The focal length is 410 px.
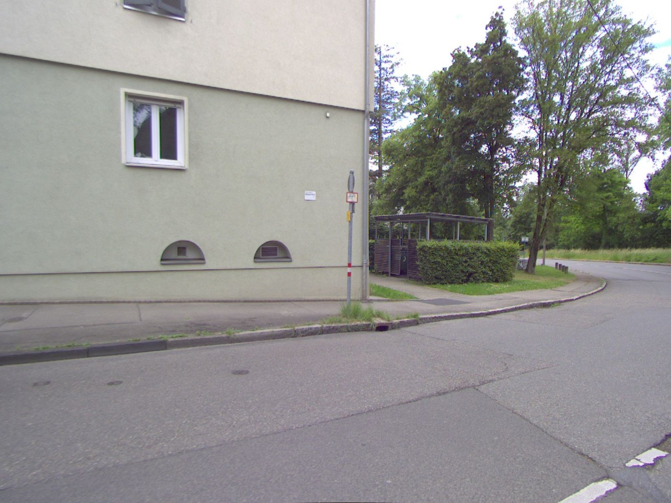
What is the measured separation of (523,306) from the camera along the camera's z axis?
37.1 ft

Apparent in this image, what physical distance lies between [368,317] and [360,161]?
422cm

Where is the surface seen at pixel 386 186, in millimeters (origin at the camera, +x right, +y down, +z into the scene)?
(4301, -5218, 34538)

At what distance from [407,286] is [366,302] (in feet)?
18.9

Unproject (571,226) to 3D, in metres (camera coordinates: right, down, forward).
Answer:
(34.07, -3.44, 58.34)

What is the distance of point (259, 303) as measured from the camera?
922cm

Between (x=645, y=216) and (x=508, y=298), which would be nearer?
(x=508, y=298)

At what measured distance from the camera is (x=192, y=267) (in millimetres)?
9295

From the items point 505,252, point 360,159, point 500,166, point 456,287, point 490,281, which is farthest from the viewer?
point 500,166

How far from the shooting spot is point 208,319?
7.36 m

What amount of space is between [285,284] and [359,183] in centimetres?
318

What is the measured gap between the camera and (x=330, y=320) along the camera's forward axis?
7.97 m

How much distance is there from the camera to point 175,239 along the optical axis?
30.9 feet

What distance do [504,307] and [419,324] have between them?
12.6ft

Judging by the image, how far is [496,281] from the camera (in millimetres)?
16263

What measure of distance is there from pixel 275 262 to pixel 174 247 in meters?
2.26

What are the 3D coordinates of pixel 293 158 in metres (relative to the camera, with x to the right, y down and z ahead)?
(-1.00, -2.17, 10.11)

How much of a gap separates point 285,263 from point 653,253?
43.8m

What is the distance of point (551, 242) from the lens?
6692cm

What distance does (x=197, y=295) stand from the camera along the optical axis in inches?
365

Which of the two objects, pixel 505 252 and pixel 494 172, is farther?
pixel 494 172

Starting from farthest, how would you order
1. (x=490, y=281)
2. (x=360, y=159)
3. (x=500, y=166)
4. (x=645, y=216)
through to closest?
(x=645, y=216), (x=500, y=166), (x=490, y=281), (x=360, y=159)
